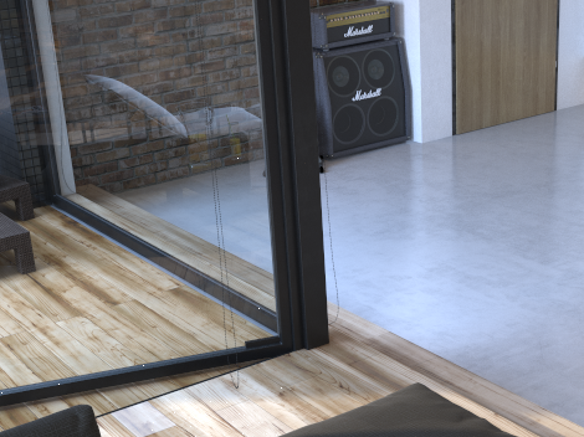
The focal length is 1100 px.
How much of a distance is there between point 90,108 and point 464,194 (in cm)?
327

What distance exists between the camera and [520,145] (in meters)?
7.39

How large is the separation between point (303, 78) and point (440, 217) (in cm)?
246

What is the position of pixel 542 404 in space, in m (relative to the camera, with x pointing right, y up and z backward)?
(0.91, -0.68, -3.98)

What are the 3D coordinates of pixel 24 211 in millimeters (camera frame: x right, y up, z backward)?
(-893, 22, -3682)

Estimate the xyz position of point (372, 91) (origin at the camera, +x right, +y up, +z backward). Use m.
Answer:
(0.53, 0.84, -7.41)

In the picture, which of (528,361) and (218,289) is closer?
(218,289)

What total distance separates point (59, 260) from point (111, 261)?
0.18 metres

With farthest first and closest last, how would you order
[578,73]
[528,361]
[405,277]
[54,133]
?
[578,73]
[405,277]
[528,361]
[54,133]

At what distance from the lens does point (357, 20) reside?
7.28 meters

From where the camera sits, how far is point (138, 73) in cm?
366

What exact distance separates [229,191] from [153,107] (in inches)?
15.7

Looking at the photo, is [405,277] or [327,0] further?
[327,0]

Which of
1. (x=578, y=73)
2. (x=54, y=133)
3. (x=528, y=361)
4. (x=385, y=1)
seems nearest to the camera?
(x=54, y=133)

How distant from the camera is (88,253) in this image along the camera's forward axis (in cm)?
379

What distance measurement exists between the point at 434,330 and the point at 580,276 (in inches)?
35.6

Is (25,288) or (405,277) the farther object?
(405,277)

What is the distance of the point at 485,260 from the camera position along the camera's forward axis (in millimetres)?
5414

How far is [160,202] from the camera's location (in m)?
3.81

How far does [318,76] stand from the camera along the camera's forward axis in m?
7.21

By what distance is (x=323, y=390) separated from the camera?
376cm

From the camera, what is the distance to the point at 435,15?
743 centimetres

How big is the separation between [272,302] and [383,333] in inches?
23.7
